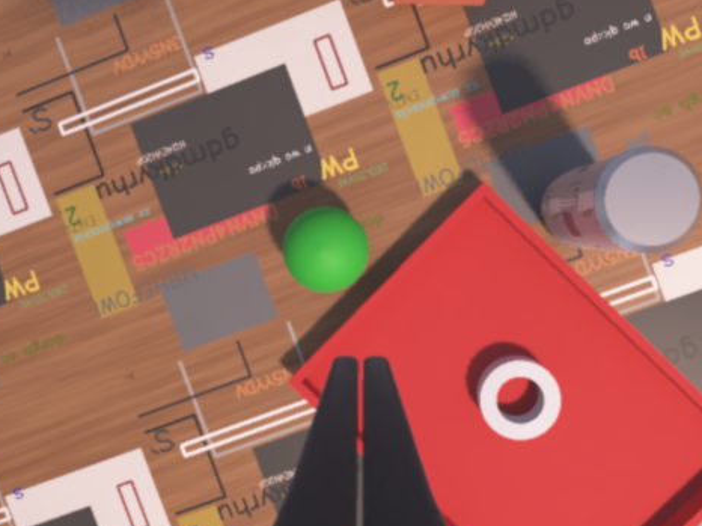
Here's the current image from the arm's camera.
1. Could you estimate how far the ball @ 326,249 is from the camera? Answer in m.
The ball @ 326,249 sits about 0.410 m away.
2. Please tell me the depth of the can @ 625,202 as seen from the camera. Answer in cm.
Estimated at 31.9 cm.
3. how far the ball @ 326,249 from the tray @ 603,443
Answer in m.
The distance is about 0.236 m.
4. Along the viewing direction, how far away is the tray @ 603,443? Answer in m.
It's about 0.455 m away.
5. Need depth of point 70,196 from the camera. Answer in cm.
Maybe 48.0 cm.
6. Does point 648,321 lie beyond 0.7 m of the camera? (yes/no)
No
